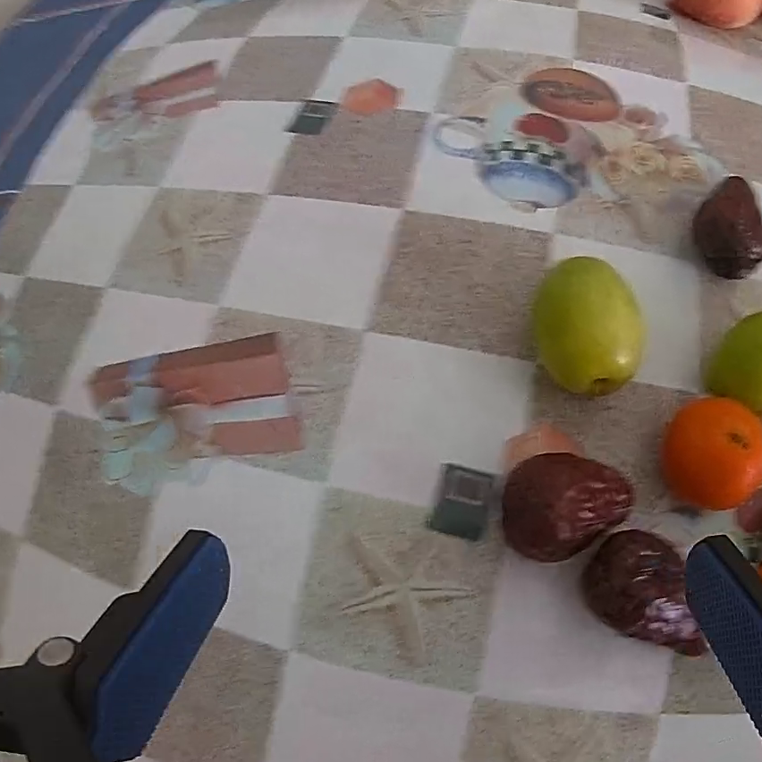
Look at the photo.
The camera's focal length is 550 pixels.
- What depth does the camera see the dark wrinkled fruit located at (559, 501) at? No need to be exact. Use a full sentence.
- Seen from the camera, the dark wrinkled fruit located at (559, 501) lies at a depth of 0.15 metres.
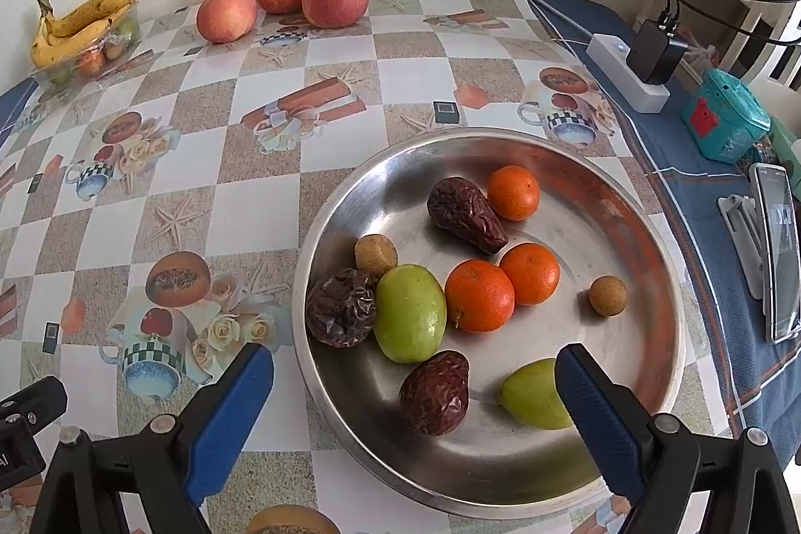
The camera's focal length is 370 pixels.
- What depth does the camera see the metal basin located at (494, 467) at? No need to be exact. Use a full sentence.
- Seen from the camera, the metal basin located at (494, 467) lies at a depth of 0.16 metres.
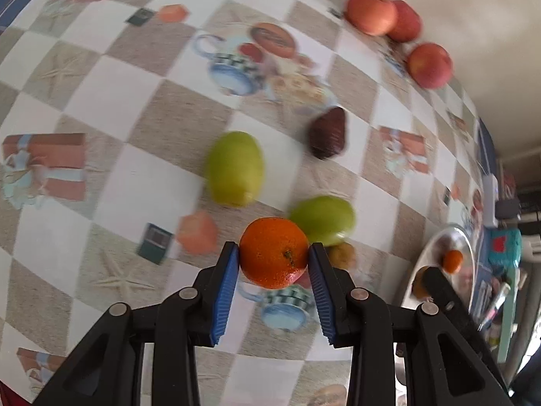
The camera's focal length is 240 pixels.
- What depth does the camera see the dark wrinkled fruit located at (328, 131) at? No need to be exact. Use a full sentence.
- Seen from the camera, the dark wrinkled fruit located at (328, 131) lies at a depth of 0.18 metres.
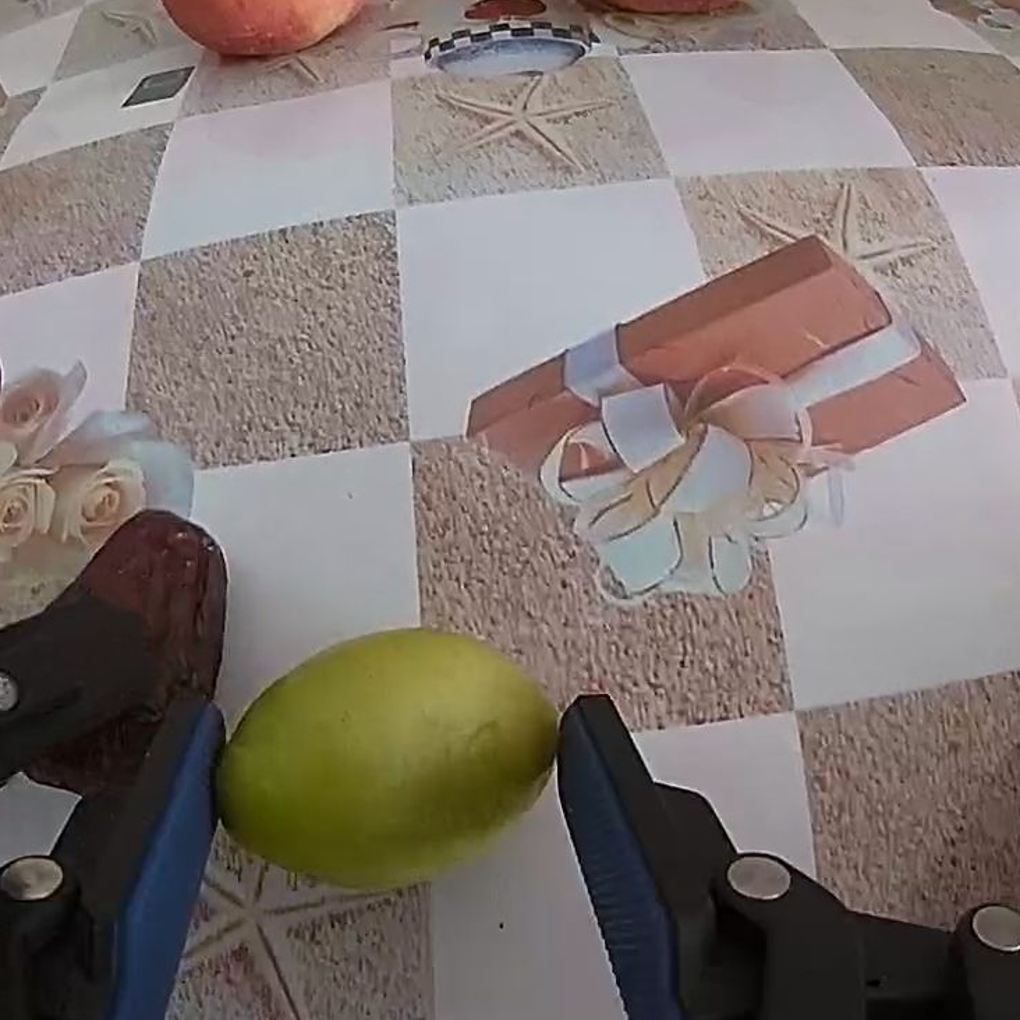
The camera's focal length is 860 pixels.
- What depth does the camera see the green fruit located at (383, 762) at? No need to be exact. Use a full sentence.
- Seen from the camera, the green fruit located at (383, 762) lies at a depth of 0.10 metres.
